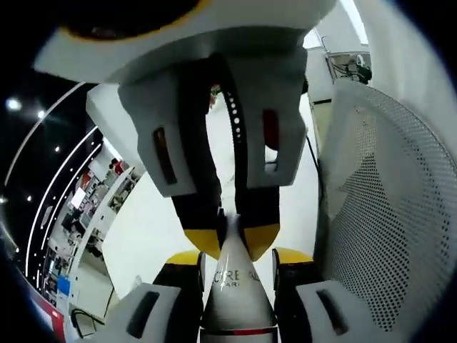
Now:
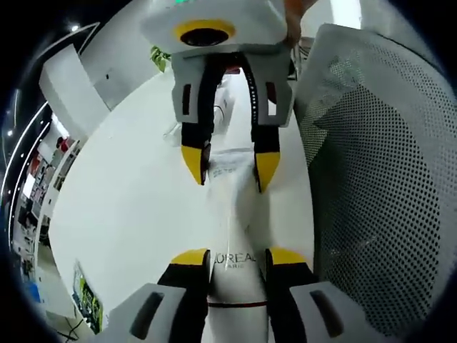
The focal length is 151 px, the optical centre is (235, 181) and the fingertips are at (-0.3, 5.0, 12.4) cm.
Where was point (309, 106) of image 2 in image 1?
[331, 166]
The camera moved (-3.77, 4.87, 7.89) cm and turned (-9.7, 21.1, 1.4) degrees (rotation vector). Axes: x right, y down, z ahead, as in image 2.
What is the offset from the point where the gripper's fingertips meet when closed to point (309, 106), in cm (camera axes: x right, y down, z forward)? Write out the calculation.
Match in image 1: (331, 166)
Lens distortion: large, but it has little effect on this depth
Without the rotation = (331, 166) rotated by (9.7, -21.1, -1.4) degrees = (266, 142)
Parallax in x = 266 - 309 = -43 px
Pixels from centre = 266 - 235 = 31 px
Depth = (focal length × move right - pixels from centre × move ahead) / parallax = (151 × (-3.77) - 31 × 7.89) / (-43) = (-569.27 - 244.59) / (-43) = -813.86 / (-43) = 18.9 cm
Right of the camera ≈ 11.2 cm
Down from the camera ≈ -11.3 cm
From the fingertips = (right, down, depth) - fingertips = (11.2, -11.3, 18.9) - (-0.3, 5.0, 12.4) = (11.5, -16.3, 6.5) cm
Between the fingers? no
